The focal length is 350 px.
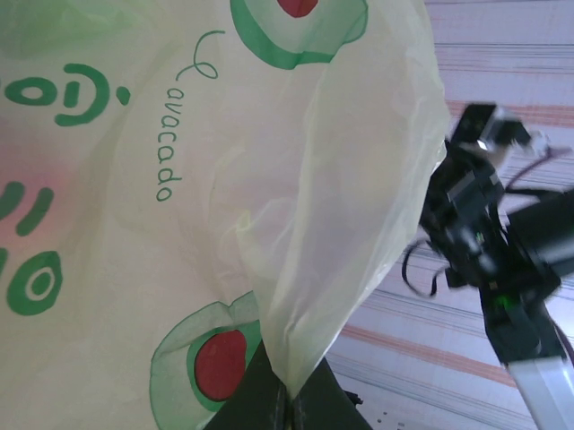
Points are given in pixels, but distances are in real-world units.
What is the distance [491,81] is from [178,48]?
68.4cm

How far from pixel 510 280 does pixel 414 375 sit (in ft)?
1.877

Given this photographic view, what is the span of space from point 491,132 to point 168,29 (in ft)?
0.922

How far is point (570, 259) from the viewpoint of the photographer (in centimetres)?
30.5

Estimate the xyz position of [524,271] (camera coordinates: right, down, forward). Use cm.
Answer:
(22.7, 5.6, 32.7)

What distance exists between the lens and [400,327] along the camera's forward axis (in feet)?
2.609

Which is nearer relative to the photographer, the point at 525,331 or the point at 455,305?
the point at 525,331

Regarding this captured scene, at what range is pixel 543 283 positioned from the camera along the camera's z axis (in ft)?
1.040

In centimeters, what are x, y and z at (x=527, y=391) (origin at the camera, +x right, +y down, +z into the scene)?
(24.6, 18.0, 34.8)

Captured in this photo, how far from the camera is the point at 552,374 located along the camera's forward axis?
1.095 ft

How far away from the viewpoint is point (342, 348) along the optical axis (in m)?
0.860

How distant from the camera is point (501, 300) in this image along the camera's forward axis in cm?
33.7

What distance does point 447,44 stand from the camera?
0.666m

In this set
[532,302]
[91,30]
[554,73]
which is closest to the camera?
[91,30]

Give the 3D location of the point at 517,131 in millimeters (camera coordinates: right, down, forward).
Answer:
(201, -70, 297)

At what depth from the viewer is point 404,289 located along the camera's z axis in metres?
0.777

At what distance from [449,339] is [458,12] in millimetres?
662

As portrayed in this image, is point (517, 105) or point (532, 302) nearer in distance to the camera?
point (532, 302)

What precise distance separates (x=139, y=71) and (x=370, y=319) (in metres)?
0.790

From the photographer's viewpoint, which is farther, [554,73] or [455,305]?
[455,305]

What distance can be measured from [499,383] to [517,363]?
1.627ft

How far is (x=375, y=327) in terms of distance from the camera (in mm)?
818

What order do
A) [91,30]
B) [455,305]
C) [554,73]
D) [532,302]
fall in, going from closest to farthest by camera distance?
[91,30] < [532,302] < [554,73] < [455,305]
